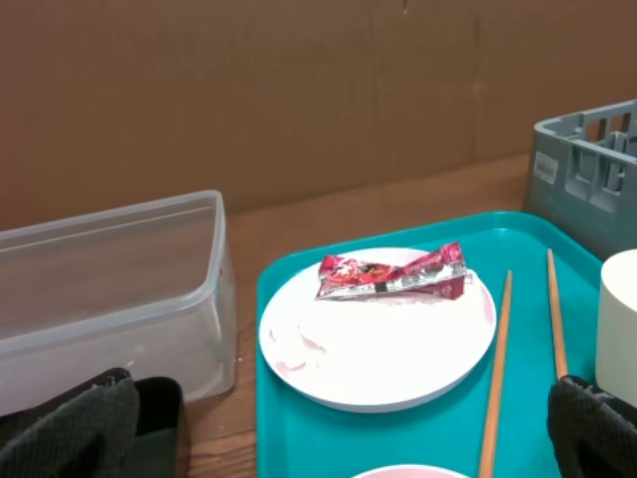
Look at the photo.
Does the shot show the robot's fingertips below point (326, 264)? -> Yes.
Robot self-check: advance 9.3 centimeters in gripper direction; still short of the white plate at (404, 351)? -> Yes.
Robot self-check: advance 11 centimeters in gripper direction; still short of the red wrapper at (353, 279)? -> Yes.
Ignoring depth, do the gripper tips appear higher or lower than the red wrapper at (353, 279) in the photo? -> Lower.
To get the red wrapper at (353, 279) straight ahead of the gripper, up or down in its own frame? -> Down.
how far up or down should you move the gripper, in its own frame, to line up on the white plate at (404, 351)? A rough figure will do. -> 15 centimeters down.
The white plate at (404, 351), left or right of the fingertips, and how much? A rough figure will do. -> 5 centimeters to the right.
